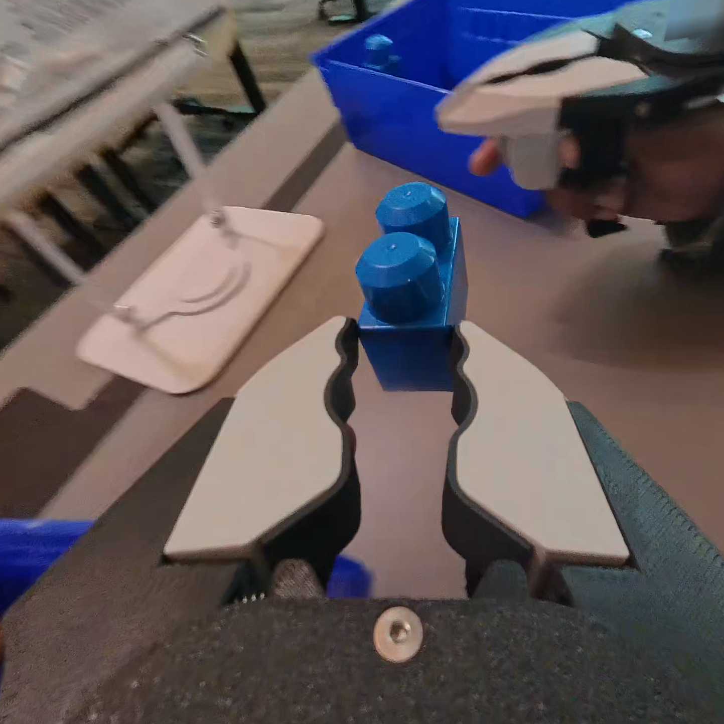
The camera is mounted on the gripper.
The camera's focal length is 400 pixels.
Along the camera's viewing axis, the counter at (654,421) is 229 mm out.
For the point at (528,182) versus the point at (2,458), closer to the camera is the point at (528,182).
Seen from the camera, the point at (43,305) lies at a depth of 1835 mm.
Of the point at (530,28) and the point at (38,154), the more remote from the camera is the point at (530,28).
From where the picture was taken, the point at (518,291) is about 313 mm away.
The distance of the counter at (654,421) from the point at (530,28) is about 445 mm.
